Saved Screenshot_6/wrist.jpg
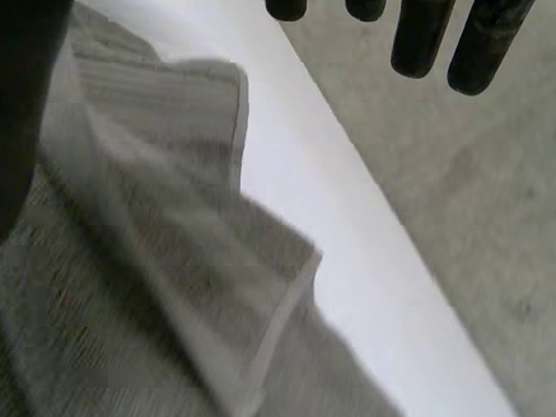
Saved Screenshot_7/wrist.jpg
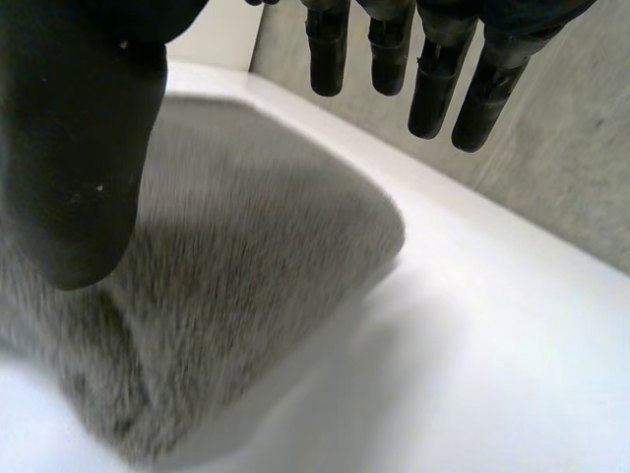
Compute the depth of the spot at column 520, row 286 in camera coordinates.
~35.1cm
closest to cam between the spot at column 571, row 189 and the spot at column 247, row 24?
the spot at column 571, row 189
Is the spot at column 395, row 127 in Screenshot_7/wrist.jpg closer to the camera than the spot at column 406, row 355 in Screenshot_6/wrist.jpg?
nope
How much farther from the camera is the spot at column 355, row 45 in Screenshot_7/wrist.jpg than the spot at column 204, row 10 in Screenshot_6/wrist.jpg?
12.1cm
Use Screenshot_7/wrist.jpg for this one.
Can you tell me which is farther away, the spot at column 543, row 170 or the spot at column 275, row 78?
the spot at column 275, row 78
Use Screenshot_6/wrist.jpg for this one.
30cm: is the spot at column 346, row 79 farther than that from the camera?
yep
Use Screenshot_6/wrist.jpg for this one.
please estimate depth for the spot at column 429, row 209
~65.1cm
